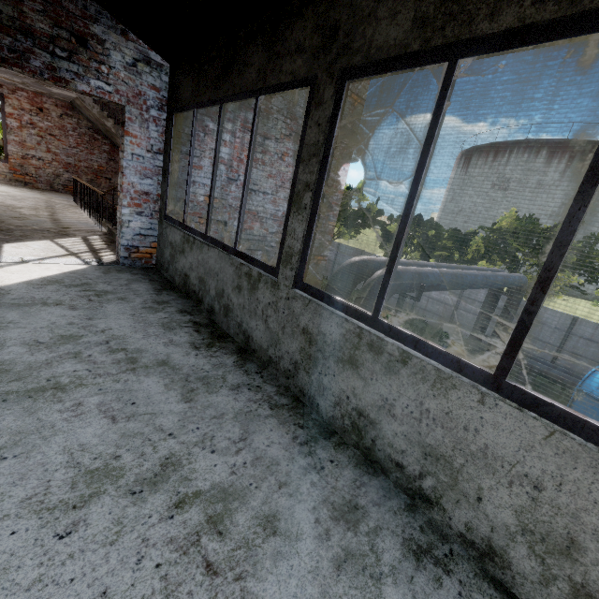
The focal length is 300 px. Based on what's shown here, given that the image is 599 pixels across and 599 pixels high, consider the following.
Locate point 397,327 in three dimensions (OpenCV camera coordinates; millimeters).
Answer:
(581, 164, 1779)

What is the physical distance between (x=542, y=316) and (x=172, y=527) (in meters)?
21.2

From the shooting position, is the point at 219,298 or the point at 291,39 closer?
the point at 291,39

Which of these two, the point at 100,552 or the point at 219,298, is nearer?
the point at 100,552

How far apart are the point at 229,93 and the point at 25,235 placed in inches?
180

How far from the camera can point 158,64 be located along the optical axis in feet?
13.3

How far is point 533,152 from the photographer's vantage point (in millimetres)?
66250

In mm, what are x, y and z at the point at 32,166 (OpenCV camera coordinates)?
(-9765, -4874, 10945)

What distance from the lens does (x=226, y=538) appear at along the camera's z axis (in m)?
1.33

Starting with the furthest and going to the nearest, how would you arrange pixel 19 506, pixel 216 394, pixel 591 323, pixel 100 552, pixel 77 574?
1. pixel 591 323
2. pixel 216 394
3. pixel 19 506
4. pixel 100 552
5. pixel 77 574

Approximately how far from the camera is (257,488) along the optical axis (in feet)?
5.21

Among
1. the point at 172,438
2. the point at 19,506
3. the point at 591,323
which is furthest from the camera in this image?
the point at 591,323

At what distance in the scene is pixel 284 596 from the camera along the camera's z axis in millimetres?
1174

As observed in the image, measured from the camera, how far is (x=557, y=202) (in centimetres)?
6419

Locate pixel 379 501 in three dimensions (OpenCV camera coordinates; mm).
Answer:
(446, 1124, 1669)

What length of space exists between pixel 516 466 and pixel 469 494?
0.97ft

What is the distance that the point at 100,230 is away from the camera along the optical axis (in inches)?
263

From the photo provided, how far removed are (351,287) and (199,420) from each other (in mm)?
4938

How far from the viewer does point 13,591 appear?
103 centimetres

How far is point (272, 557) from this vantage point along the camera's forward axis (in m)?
1.29

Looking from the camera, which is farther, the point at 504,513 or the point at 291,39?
the point at 291,39

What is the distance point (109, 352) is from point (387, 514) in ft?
7.59

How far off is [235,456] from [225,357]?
1.11 metres
